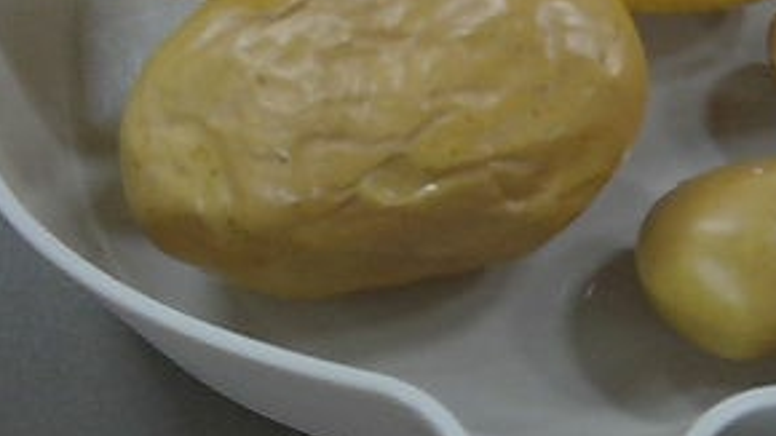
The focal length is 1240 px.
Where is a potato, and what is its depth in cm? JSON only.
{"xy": [400, 113], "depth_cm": 19.3}
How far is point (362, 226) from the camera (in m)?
0.198
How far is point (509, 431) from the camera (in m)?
0.229
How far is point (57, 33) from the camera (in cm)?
24.7
